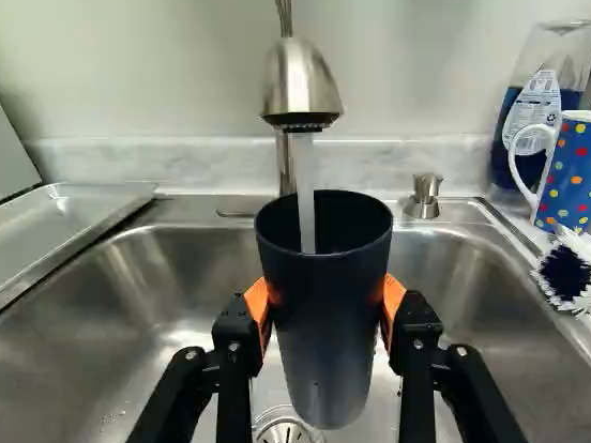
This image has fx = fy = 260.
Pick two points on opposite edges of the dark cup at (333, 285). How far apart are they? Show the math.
True size ≈ 16.5 cm
Edges: (318, 191), (356, 418)
Size in pixels = √((356 − 318)² + (418 − 191)²) = 230 px
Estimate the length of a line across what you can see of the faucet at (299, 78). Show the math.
True size ≈ 4.1 cm
Edges: (263, 87), (330, 71)
Size in pixels = √((330 − 263)² + (87 − 71)²) = 69 px
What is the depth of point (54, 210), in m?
0.447
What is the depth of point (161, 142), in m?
0.450
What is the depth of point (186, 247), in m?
0.396
